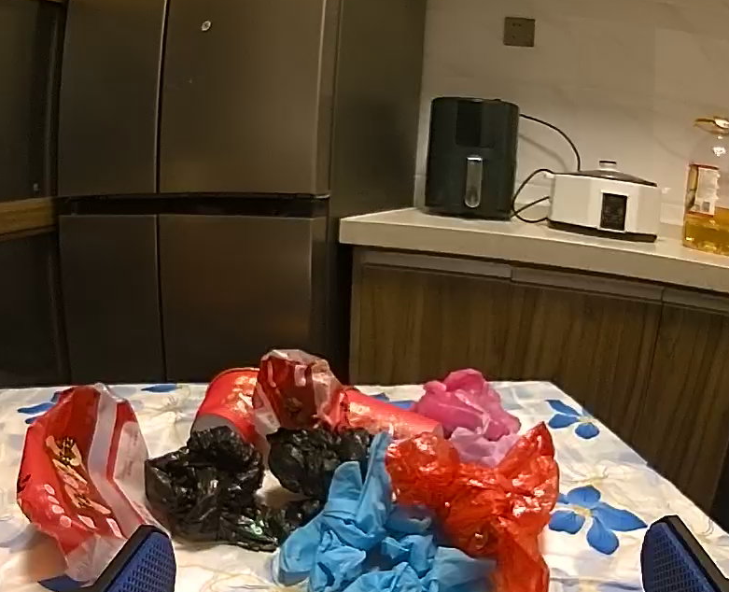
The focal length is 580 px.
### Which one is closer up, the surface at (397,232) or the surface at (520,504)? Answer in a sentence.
The surface at (520,504) is nearer the lens.

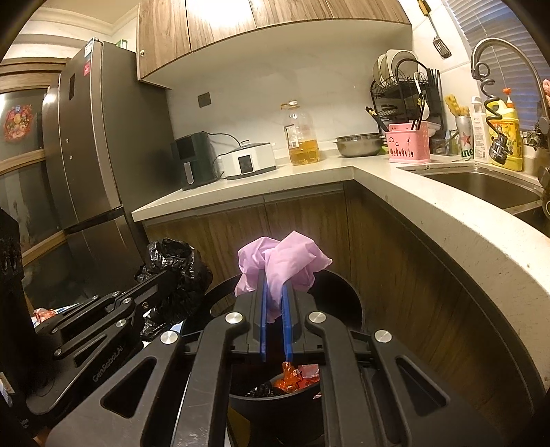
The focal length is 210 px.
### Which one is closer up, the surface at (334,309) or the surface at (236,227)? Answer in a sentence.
The surface at (334,309) is nearer the lens.

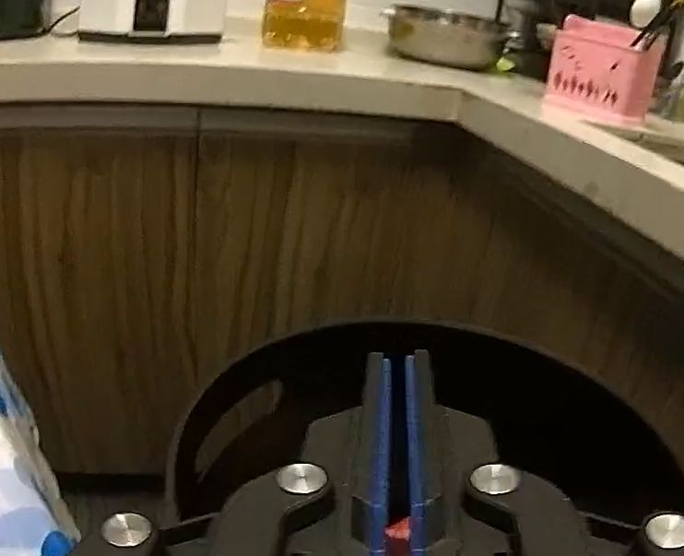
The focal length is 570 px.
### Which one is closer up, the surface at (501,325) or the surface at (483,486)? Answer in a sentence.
The surface at (483,486) is nearer the lens.

